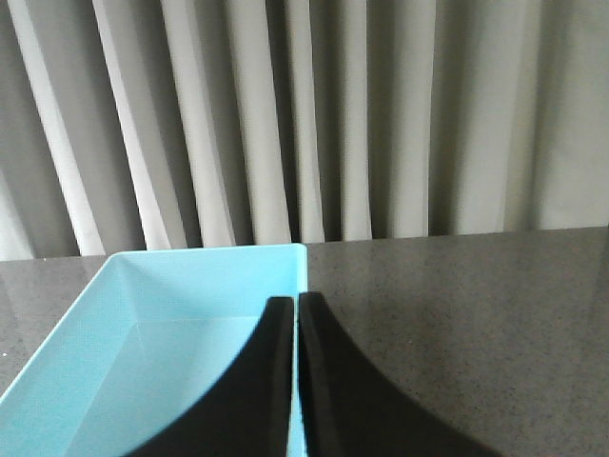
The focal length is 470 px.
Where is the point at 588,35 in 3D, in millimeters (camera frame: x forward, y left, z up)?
(662, -399, 242)

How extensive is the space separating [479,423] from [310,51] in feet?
1.630

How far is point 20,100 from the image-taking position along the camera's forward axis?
0.716 meters

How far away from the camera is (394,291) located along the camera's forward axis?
0.646 meters

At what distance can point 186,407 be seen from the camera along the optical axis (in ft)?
1.555

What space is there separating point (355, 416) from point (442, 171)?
2.440 feet

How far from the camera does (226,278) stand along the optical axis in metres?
0.584

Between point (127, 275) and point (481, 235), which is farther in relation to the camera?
point (481, 235)

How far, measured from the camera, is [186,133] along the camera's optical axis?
70.6cm

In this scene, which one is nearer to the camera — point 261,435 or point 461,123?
point 261,435

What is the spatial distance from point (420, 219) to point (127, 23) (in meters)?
0.531

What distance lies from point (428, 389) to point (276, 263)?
222mm

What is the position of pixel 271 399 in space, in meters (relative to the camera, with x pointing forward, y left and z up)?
(0.071, 0.005, -0.029)

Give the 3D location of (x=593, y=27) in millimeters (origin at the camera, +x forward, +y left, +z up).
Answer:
(657, -403, 252)

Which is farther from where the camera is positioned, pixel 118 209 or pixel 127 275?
pixel 118 209

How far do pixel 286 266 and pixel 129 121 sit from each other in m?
0.319

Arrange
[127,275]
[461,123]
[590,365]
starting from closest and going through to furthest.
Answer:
[590,365]
[127,275]
[461,123]

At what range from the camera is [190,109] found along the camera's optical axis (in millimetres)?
681

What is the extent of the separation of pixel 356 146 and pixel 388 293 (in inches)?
8.98

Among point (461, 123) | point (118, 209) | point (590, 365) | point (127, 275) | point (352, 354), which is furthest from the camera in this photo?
point (118, 209)

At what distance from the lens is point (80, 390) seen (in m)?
0.467

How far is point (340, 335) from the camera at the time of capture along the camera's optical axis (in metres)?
0.091

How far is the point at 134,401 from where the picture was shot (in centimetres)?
48.5
